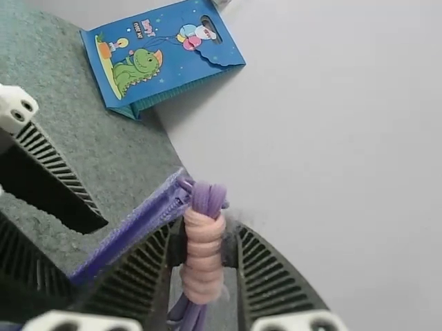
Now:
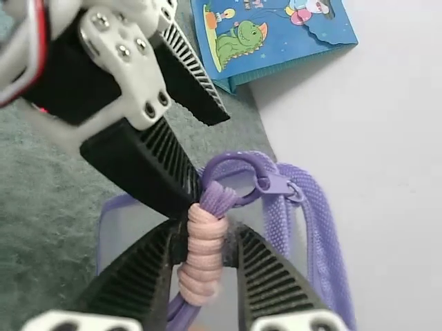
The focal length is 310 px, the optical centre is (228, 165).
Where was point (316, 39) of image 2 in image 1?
[209, 62]
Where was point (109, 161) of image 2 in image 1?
moved
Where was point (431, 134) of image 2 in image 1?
[316, 136]
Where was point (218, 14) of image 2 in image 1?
[111, 43]
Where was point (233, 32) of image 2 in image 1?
[129, 60]
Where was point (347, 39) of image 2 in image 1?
[235, 61]
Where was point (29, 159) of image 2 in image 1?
out of view
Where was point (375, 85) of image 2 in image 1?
[265, 99]
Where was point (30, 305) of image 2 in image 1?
out of view
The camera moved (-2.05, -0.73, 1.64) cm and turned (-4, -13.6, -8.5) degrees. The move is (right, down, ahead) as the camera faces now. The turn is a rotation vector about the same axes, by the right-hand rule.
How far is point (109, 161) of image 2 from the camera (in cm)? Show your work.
In image 1: it moved, so can't triangulate
Depth ≈ 11.0 cm
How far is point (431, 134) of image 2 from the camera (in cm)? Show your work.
In image 1: (316, 136)
Lens distortion: small
Corrected for the turn = (316, 136) rotated by (4, 13.6, 8.5) degrees = (410, 130)
Shift in x = 410 - 431 = -21 px
Pixels from centre = 410 - 228 = 182 px
Depth = (focal length · move right - pixels from centre · move ahead) / shift = (310 · (-2.05) - 182 · 1.64) / (-21) = (-635.5 - 298.48) / (-21) = -933.98 / (-21) = 44.5 cm
